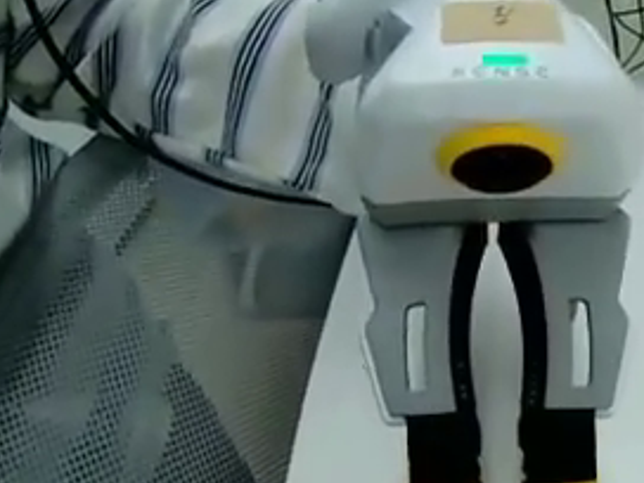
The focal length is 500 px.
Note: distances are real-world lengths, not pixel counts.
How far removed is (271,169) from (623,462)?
22.1 cm

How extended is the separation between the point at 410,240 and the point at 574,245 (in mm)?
50

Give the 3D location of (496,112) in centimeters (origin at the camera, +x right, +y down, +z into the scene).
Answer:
(3.2, -2.7, 9.4)

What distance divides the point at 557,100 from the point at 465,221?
2.44 inches

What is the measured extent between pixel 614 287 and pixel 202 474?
22.3 centimetres

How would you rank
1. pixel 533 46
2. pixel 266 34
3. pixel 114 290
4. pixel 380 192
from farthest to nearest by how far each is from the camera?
pixel 114 290 > pixel 266 34 > pixel 380 192 > pixel 533 46

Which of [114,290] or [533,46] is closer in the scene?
[533,46]

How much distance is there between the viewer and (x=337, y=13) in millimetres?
111

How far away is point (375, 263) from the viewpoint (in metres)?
0.15

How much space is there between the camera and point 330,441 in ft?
0.80

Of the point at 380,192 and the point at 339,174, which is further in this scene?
the point at 339,174

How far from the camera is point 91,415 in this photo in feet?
0.73

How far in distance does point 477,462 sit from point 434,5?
124 millimetres

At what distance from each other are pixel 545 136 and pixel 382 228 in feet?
0.23

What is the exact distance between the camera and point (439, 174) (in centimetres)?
11.6

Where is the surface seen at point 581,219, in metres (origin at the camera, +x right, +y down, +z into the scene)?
(0.075, -0.009, 0.135)

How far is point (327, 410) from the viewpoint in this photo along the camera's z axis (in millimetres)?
259

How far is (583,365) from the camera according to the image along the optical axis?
0.13 m

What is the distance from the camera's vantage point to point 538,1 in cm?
9.7

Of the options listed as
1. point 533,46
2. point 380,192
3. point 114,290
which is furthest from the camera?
point 114,290

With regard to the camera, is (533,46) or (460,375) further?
(460,375)

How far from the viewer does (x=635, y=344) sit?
8.64 inches

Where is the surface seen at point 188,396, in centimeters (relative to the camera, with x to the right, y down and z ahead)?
(-7.9, 8.0, 26.8)
